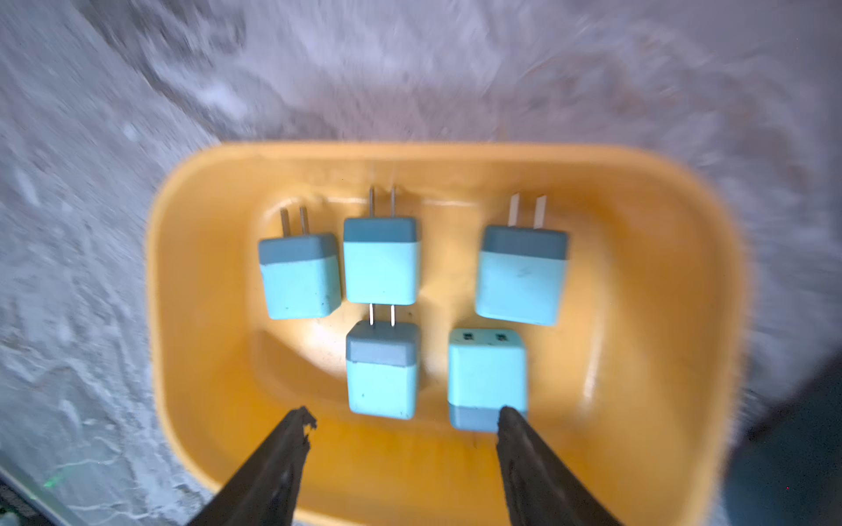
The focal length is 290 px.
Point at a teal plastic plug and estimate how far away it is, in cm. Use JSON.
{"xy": [522, 272], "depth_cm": 13.9}
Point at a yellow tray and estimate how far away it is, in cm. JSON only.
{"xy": [636, 364], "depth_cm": 14.5}
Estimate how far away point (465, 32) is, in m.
0.158
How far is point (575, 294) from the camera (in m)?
0.162
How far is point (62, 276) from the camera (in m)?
0.232
